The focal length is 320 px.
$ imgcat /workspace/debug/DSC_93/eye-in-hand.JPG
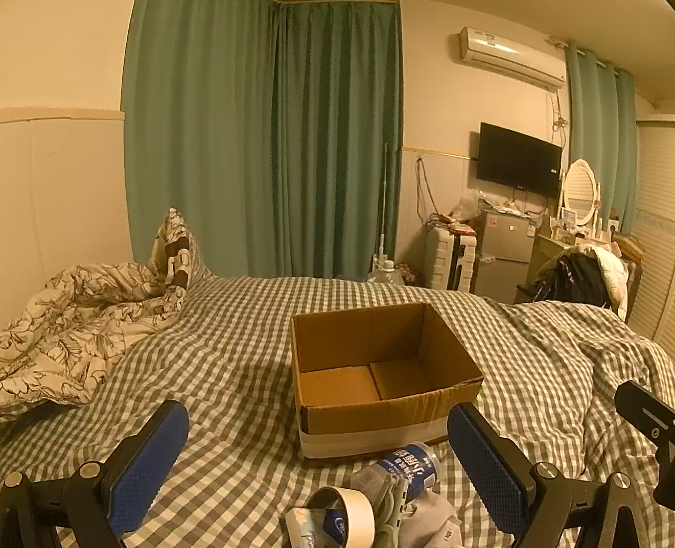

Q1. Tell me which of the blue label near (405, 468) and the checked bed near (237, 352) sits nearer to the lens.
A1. The blue label, it seems.

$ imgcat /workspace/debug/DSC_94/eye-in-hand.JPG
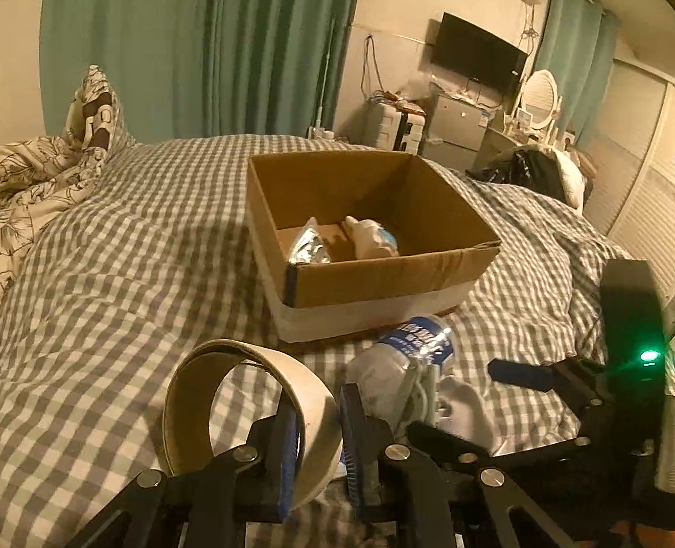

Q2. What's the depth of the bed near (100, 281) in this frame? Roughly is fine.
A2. Approximately 0.2 m.

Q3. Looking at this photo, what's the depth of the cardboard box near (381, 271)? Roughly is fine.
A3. It's 0.2 m away.

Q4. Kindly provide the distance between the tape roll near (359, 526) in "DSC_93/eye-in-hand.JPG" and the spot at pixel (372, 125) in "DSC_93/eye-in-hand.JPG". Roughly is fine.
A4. Around 2.3 m.

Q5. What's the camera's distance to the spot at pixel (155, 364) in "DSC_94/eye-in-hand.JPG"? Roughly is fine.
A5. The spot at pixel (155, 364) in "DSC_94/eye-in-hand.JPG" sits about 0.2 m away.

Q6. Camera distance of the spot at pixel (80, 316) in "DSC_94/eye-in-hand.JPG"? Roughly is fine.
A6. 0.2 m.

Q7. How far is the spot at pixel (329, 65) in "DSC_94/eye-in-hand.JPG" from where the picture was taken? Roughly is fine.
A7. Close to 1.8 m.

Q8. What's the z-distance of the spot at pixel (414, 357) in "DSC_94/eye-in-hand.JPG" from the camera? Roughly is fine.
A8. 0.2 m from the camera.

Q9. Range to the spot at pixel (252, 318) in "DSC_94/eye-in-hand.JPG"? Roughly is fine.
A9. Looks like 0.3 m.

